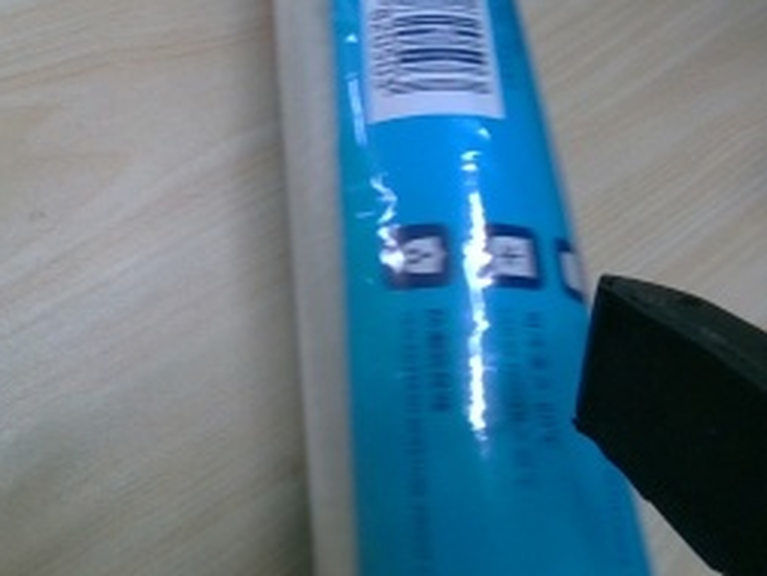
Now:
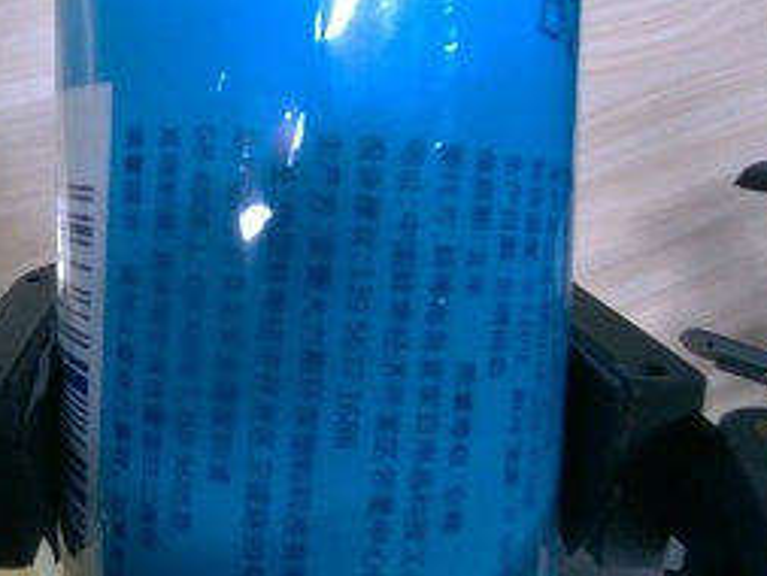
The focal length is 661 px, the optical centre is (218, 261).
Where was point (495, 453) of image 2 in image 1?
moved
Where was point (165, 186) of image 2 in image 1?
moved
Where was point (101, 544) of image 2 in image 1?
moved
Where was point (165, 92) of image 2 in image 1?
moved
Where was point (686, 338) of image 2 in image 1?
out of view
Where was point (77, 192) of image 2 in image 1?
moved
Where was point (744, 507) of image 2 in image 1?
on the gripper
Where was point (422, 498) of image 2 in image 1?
moved
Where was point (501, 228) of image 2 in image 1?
moved
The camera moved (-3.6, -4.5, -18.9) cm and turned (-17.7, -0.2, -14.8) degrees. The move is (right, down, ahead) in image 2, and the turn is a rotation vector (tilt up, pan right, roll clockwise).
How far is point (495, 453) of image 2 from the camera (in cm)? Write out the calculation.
Match in image 1: it moved, so can't triangulate
Estimated depth ≈ 6.3 cm
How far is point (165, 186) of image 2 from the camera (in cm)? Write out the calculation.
Match in image 1: it moved, so can't triangulate
Estimated depth ≈ 6.1 cm
